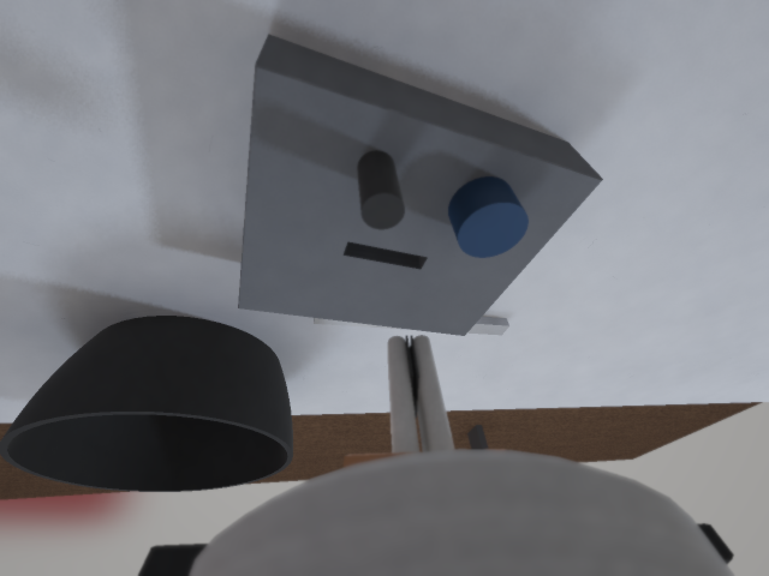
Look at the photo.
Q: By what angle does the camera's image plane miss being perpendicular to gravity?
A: 49°.
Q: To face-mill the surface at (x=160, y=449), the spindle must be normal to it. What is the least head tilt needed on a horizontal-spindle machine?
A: 11°.
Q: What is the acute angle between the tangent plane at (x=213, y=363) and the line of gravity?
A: 12°.
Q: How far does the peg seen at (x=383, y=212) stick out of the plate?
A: 1.0 inches.
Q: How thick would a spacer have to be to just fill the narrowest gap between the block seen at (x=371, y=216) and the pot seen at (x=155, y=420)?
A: 1.9 inches.
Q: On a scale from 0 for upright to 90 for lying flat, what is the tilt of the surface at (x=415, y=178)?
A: 90°.
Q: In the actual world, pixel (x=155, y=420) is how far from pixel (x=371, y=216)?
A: 11.4 inches.
